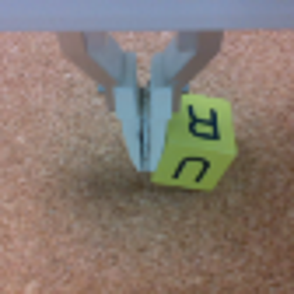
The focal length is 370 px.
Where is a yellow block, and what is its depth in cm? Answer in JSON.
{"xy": [190, 145], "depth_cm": 16.6}
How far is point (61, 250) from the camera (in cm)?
19.1
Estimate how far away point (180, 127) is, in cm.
17.0
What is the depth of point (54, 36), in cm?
29.9
